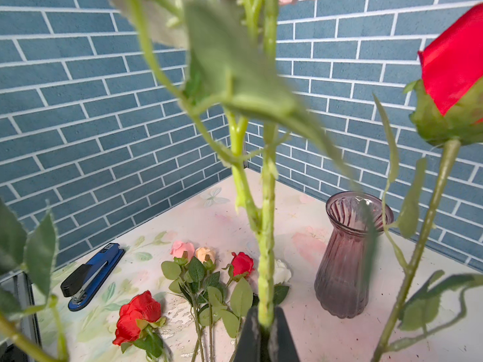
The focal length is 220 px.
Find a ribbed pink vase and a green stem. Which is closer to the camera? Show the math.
Ribbed pink vase: pixel (342, 289), depth ≈ 39.4 cm
Green stem: pixel (452, 146), depth ≈ 11.7 cm
Depths: 11.7 < 39.4
Answer: green stem
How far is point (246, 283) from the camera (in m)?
0.46
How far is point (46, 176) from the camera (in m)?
0.53
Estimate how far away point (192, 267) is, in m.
0.49
